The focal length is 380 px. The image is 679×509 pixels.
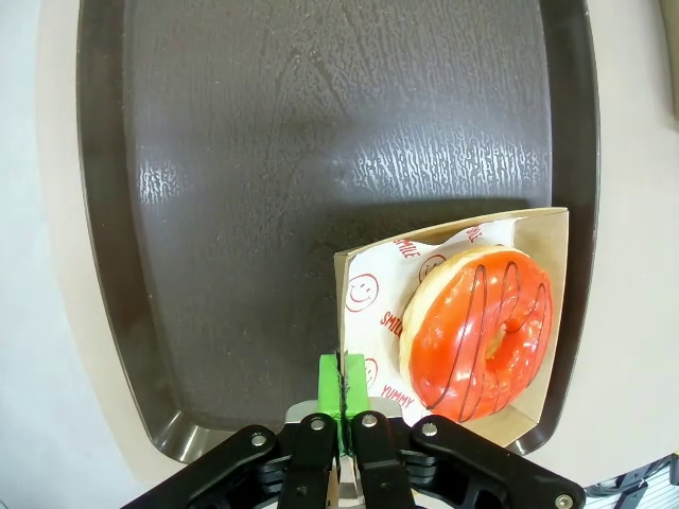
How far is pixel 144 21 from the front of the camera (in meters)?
0.178

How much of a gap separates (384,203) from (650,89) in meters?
0.205

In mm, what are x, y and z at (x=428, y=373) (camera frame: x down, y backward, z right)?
(49, -157, 38)

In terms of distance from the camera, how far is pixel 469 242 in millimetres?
170

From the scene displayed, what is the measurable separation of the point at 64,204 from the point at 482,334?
10.58 inches

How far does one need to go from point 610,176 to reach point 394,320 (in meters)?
0.171

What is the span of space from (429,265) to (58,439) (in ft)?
1.305

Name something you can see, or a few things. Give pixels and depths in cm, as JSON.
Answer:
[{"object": "glossy red donut", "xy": [483, 328], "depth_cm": 16.0}, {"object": "brown cardboard box", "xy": [546, 227], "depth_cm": 18.2}]

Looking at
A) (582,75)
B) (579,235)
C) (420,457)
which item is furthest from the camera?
(579,235)

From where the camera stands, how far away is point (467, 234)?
0.168 meters

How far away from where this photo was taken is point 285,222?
0.690 ft

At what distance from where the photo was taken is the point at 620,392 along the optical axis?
9.52 inches

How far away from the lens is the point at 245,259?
0.217 metres

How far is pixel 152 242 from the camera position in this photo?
21.7cm

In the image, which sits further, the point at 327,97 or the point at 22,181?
the point at 22,181

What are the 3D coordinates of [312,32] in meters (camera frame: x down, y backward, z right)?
(-0.121, -0.180, -0.014)

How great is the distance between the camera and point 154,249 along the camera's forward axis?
21.8 cm

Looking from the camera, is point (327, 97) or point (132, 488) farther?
point (132, 488)
